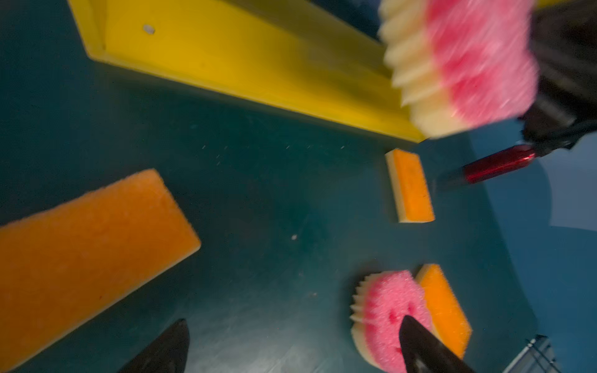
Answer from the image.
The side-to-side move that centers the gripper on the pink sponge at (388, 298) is 107 mm to the right.
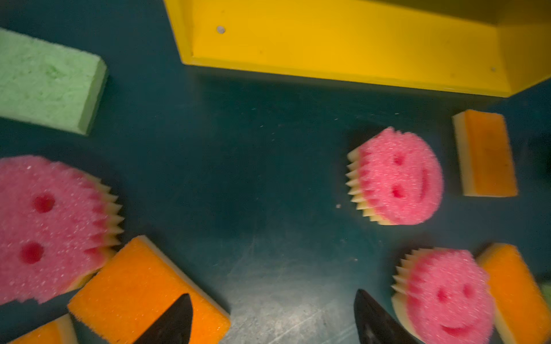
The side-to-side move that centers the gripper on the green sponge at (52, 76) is 193 mm to the left.
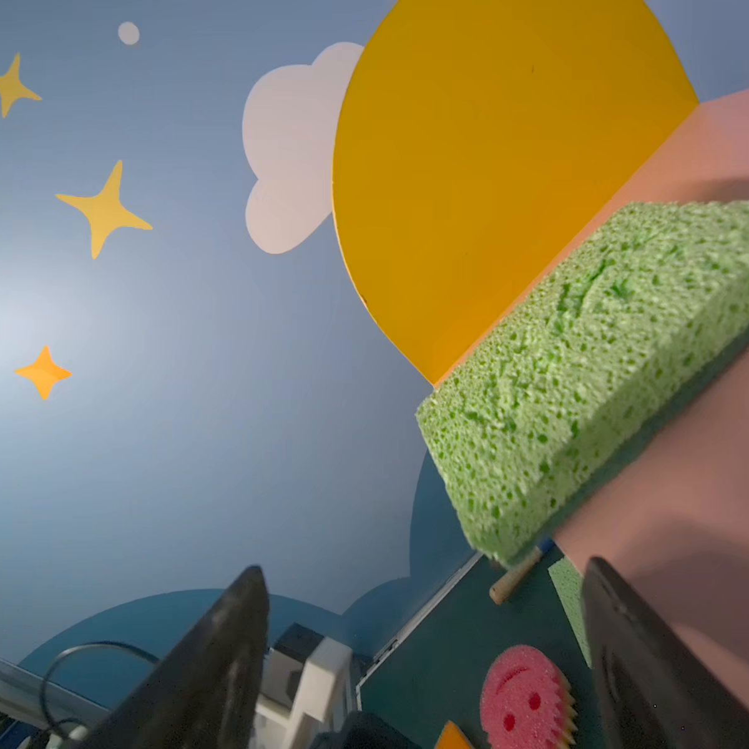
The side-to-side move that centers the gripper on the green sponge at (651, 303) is 65 mm to the right.
